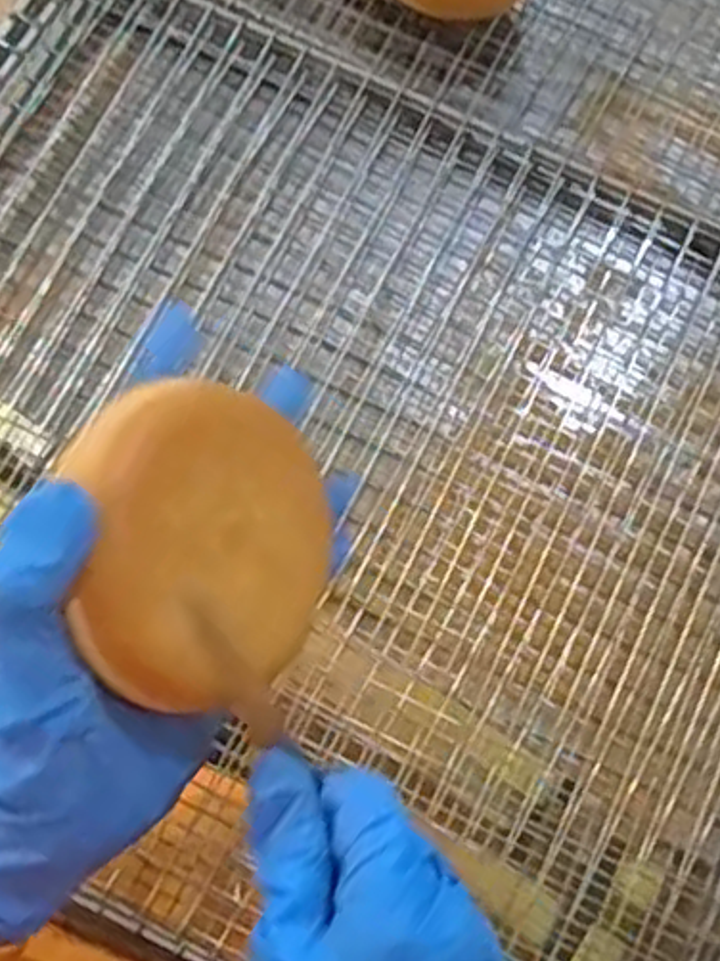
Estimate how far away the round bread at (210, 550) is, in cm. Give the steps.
Edge pixels: (193, 377), (193, 716)
True span ≈ 10.3 cm
Apparent span = 716 - 377 = 339 px
Focal length ≈ 1130 px
Depth = focal length × true span / apparent span = 1130 × 10.3 / 339 = 34.3 cm
